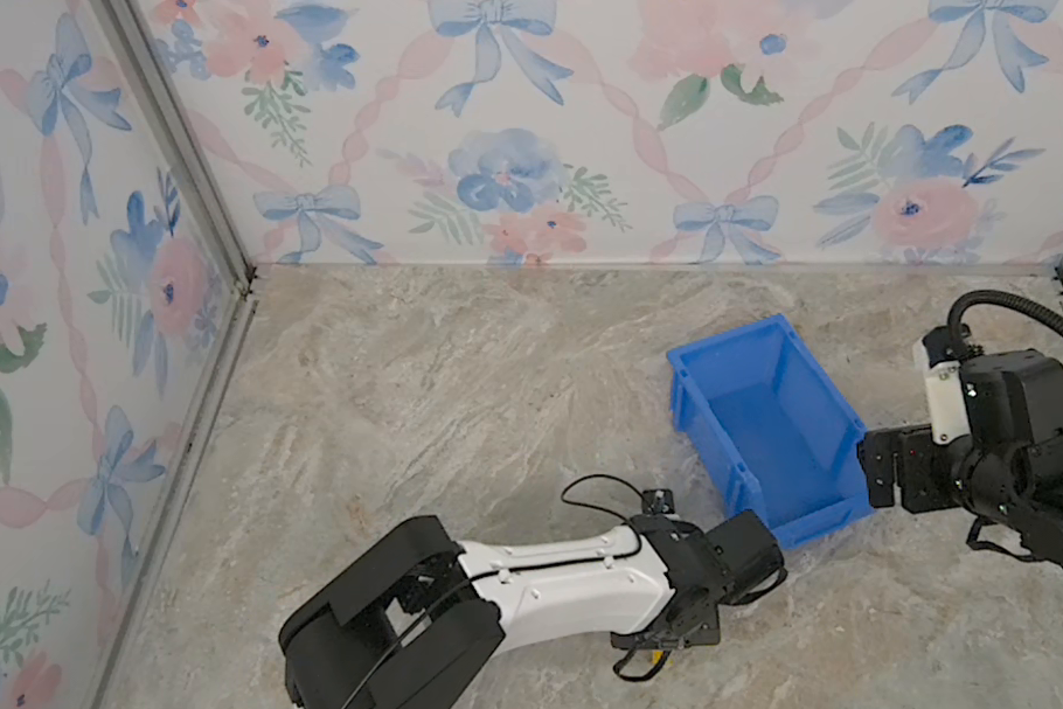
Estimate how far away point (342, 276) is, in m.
1.217
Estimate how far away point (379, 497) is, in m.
1.006
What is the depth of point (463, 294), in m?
1.199
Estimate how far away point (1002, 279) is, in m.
1.215
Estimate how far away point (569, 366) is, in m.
1.121
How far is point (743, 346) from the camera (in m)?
1.029
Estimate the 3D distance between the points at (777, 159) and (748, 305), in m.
0.198
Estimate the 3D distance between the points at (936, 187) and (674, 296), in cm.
37.5
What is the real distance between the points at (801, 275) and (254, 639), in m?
0.826
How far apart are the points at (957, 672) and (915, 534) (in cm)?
15.2
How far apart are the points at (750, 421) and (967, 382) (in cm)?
47.1
